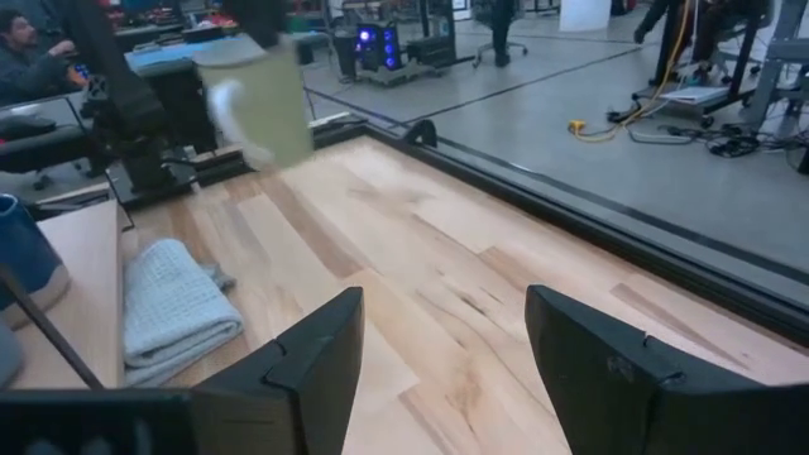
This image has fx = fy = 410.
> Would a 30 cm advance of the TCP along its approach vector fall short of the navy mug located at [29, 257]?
no
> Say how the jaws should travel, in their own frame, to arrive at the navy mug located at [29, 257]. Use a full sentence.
You'd move 31.7 cm to the left, 8.1 cm down and 20.5 cm forward.
